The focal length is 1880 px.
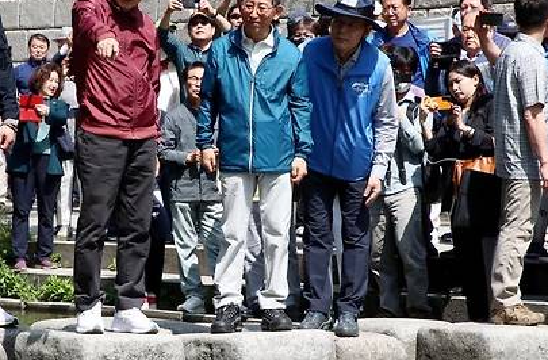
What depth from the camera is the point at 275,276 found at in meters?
9.54

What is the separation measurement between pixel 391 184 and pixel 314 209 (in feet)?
5.78

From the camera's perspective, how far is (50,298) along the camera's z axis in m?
14.3

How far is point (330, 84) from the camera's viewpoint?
10.0 metres

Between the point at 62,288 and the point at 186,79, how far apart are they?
2601mm

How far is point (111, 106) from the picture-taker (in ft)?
29.7

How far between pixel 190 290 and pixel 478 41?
2.48m

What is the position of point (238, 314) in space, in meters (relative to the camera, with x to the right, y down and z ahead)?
(-0.18, 0.68, 9.53)

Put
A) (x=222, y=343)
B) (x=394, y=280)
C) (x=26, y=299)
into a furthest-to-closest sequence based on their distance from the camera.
(x=26, y=299)
(x=394, y=280)
(x=222, y=343)

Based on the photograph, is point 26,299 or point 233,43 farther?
point 26,299

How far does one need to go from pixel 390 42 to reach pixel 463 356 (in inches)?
150

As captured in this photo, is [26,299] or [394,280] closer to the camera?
[394,280]

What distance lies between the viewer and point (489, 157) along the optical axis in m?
10.9

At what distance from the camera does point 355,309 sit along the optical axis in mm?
9680

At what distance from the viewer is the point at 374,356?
9.45 meters

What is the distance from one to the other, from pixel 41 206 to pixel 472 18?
4.00 metres

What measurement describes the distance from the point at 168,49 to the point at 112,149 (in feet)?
10.3

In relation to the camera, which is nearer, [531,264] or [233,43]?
[233,43]

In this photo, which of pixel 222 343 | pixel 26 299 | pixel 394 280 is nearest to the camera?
pixel 222 343

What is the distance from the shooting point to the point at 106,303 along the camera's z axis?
1330 cm

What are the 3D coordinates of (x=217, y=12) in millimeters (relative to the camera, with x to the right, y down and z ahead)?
(-365, -1074, 12078)

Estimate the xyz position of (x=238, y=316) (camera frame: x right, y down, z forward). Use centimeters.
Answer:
(-18, 69, 954)

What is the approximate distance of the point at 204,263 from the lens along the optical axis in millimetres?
13965
